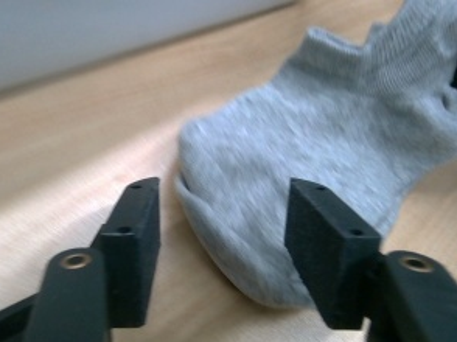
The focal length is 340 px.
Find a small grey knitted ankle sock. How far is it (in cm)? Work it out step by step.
Location: (334, 131)
Edge pixels: (286, 61), (411, 189)
Size in pixels = √((411 - 286)² + (189 - 61)²) = 179 px
Actual size ≈ 8.0 cm
Depth = focal length × actual size / size in pixels = 340 × 8.0 / 179 = 15.2 cm
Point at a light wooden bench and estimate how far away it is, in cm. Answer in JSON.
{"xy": [19, 177], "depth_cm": 11.2}
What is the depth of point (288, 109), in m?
0.148
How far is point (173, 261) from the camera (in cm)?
11.0
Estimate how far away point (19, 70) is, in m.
0.123
